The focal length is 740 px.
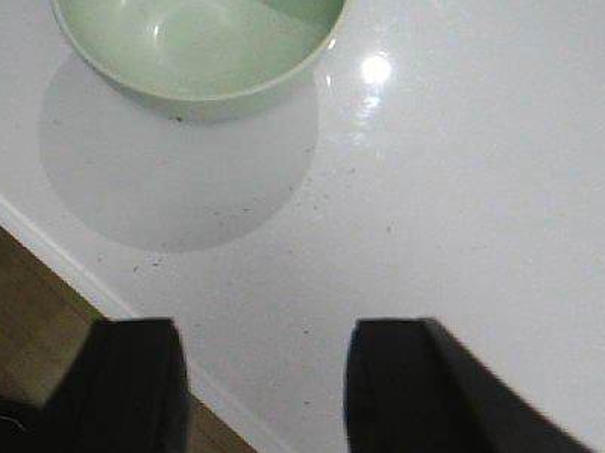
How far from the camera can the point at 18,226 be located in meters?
0.34

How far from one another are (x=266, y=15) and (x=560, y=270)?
0.591ft

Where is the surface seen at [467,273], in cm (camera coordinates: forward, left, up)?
(34.2, -7.3, -2.1)

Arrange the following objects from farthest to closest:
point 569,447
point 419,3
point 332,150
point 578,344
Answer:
point 419,3, point 332,150, point 578,344, point 569,447

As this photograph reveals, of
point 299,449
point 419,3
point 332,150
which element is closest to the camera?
point 299,449

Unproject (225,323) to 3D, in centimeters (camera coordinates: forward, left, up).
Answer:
(32.7, 3.4, -4.2)

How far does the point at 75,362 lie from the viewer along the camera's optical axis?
0.10 meters

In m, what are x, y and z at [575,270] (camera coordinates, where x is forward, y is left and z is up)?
(0.346, -0.121, -0.019)

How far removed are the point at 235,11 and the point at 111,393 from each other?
298 millimetres

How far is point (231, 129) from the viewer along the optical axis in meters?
0.36

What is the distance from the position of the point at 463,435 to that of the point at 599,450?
26.1 centimetres

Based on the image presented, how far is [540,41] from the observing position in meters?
0.39

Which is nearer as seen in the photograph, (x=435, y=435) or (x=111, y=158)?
(x=435, y=435)

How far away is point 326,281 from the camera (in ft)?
1.10

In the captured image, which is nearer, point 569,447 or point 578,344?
point 569,447

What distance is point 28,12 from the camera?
1.223 ft

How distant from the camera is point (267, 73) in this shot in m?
0.35

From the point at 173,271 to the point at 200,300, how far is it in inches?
0.71

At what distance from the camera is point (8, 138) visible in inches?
13.72

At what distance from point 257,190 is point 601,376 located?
0.547 ft

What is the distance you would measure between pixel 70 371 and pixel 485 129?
0.992 ft

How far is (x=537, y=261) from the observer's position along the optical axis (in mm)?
346

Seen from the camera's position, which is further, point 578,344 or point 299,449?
point 578,344
